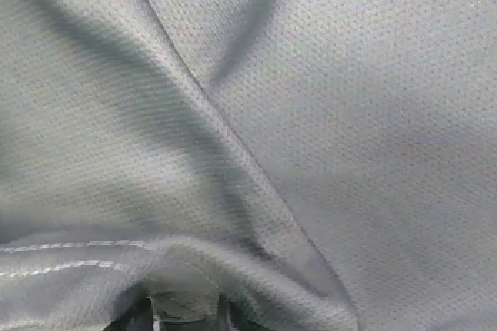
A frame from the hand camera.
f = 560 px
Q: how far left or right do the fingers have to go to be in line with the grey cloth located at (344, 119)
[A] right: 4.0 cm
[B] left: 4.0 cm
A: [A]
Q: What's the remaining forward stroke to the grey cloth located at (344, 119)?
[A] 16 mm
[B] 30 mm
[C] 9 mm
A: [B]
